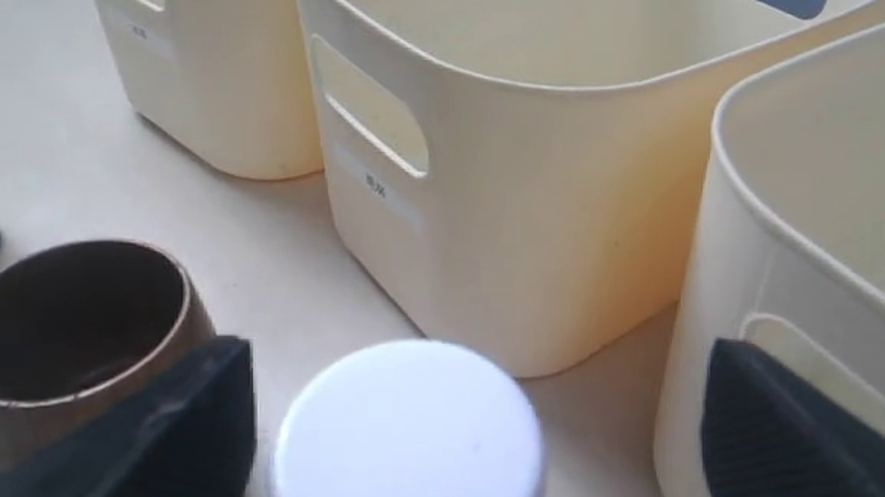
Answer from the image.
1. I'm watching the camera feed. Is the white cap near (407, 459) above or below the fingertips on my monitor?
Below
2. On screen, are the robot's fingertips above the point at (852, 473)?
Yes
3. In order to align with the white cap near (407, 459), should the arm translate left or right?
Left
